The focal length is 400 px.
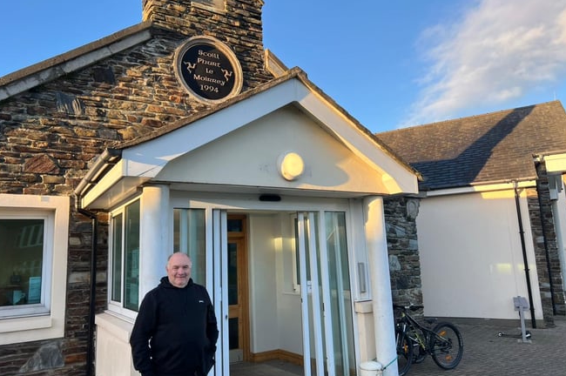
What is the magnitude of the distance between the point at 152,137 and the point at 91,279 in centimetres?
289

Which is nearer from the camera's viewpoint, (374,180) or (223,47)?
(374,180)

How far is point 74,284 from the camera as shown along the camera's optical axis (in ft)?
18.8

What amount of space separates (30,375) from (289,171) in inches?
170

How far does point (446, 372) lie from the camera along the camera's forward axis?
640cm

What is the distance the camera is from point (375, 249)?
5.61 m

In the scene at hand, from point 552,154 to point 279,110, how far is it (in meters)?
9.01

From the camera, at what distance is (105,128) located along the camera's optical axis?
627cm

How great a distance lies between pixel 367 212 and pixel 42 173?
468cm

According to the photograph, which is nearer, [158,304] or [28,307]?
[158,304]

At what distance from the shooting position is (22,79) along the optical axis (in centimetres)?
570

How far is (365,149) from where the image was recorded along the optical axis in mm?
5435

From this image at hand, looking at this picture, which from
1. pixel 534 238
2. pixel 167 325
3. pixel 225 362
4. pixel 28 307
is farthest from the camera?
pixel 534 238

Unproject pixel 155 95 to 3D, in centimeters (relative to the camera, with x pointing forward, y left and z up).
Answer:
(674, 214, 155)

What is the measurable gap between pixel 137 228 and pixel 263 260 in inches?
131

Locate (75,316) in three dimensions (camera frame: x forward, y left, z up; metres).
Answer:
(5.67, 2.93, -1.81)

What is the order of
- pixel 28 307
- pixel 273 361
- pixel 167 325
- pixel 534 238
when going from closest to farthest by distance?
pixel 167 325 → pixel 28 307 → pixel 273 361 → pixel 534 238

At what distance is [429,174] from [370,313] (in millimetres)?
7636

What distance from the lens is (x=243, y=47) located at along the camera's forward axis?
25.2 feet

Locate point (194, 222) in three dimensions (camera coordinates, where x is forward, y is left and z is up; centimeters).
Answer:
(471, 104, -40)

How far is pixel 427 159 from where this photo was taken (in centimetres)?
1345

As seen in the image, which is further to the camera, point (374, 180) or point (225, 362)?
point (374, 180)

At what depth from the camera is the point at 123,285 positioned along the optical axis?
17.0ft
